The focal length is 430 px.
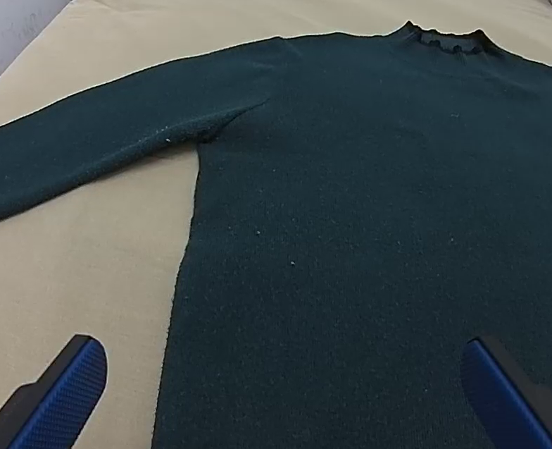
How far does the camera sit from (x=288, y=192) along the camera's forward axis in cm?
26.8

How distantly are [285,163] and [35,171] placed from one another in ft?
0.618

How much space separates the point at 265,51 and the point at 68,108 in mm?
187

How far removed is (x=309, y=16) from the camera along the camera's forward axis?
1.528 ft

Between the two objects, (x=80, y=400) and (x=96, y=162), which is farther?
(x=96, y=162)

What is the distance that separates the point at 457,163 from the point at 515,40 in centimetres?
30.3

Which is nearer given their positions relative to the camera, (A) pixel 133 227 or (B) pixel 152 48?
(A) pixel 133 227

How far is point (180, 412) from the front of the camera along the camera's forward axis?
18.0 cm

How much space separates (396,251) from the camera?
0.231 meters

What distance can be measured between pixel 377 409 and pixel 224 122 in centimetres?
22.3

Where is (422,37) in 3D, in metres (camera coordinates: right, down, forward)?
(0.161, -0.205, 0.425)

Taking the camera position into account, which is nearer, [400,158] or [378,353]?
[378,353]

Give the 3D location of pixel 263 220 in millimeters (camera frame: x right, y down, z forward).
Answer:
(-7, -2, 253)

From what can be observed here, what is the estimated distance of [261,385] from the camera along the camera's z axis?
189mm

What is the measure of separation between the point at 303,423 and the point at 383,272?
9.0cm

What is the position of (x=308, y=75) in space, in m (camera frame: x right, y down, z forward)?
(0.028, -0.126, 0.350)

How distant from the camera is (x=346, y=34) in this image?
423 millimetres

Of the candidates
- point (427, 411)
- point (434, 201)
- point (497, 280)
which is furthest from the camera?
point (434, 201)

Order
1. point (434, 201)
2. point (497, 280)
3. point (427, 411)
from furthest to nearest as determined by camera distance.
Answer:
point (434, 201) > point (497, 280) > point (427, 411)

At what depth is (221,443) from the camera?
171mm

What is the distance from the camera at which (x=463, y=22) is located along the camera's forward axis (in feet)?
1.544

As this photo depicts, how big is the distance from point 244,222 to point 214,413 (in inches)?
4.49

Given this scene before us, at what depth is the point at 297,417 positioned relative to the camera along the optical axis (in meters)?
0.178
